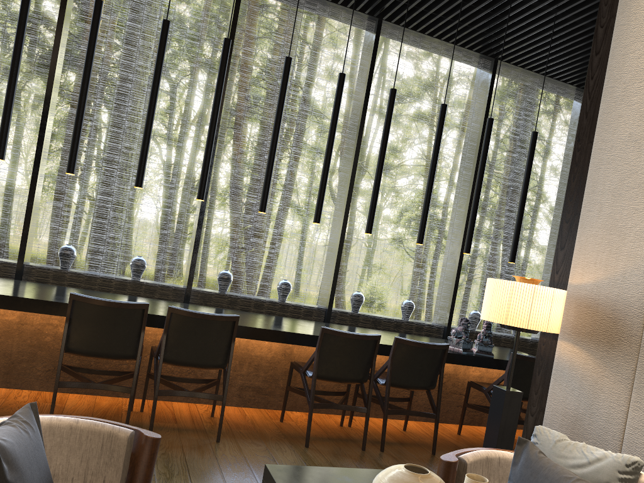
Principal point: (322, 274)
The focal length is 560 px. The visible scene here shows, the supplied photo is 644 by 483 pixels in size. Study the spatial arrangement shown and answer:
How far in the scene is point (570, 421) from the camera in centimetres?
270

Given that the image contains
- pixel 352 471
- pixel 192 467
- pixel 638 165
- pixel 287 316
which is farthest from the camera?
pixel 287 316

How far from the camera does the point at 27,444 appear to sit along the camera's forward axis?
1.56m

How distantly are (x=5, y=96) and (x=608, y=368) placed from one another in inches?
160

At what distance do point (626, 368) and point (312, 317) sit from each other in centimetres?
381

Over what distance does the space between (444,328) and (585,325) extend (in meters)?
3.84

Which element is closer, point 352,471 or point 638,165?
point 352,471

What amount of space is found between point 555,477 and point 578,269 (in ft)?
3.91

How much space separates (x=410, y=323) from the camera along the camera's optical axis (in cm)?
638

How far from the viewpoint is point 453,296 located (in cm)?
646

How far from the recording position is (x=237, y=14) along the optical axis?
5.45 meters

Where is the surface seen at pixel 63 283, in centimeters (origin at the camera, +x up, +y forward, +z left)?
(-9, 517, 240)

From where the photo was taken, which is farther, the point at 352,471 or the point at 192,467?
the point at 192,467

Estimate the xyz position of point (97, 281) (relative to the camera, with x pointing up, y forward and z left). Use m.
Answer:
(-0.07, 5.27, 2.12)

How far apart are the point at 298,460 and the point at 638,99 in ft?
8.98

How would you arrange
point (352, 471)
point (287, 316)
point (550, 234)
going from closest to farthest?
point (352, 471) → point (287, 316) → point (550, 234)

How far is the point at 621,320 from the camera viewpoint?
2.52 meters

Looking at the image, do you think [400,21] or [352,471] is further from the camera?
[400,21]

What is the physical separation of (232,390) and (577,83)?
546 centimetres

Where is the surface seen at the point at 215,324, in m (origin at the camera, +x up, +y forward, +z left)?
(-0.32, 3.59, 0.69)

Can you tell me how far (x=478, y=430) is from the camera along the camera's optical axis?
5.10 meters

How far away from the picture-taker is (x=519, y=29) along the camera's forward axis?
5684 mm

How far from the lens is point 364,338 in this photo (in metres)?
3.90
